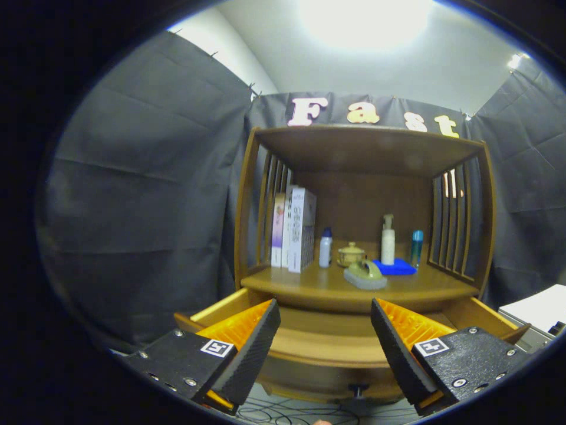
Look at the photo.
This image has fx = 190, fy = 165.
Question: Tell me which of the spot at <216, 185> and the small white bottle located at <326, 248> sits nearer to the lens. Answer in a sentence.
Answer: Looking at the spot at <216, 185> and the small white bottle located at <326, 248>, what sits nearer the lens is the small white bottle located at <326, 248>.

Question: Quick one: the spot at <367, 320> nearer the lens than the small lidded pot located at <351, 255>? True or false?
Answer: true

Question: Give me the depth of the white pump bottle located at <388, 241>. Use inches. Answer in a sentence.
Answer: The distance from the camera to the white pump bottle located at <388, 241> is 20.5 in.

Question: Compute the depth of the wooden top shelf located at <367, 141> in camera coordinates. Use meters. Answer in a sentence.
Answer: In this image, the depth of the wooden top shelf located at <367, 141> is roughly 0.378 m.

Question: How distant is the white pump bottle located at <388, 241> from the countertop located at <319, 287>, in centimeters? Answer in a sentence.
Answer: As the crow flies, the countertop located at <319, 287> to the white pump bottle located at <388, 241> is 29.6 cm.

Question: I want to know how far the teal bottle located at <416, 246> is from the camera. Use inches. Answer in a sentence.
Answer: The camera is separated from the teal bottle located at <416, 246> by 18.7 in.

